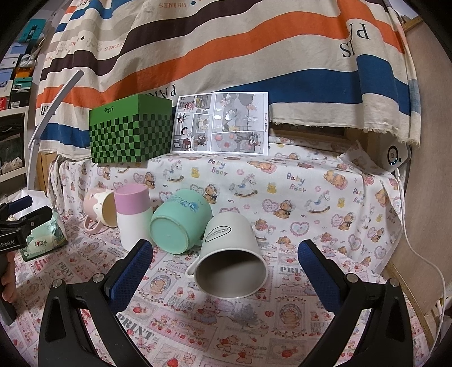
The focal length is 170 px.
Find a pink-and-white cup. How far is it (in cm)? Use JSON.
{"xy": [102, 207], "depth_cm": 28.9}
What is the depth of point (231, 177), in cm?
28.7
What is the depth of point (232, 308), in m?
0.174
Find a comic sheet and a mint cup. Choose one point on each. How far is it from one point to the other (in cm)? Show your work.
Comic sheet: at (220, 122), depth ≈ 37.6 cm
Mint cup: at (179, 218), depth ≈ 24.5 cm
Gap in the image plane ≈ 20.2 cm
Depth gap = 37.6 − 24.5 = 13.1 cm
Total distance = √(gap in the image plane² + depth gap²) = √(20.2² + 13.1²) = 24.1 cm
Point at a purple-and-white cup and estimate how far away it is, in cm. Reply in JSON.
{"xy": [133, 216], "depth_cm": 25.1}
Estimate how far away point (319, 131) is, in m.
0.355
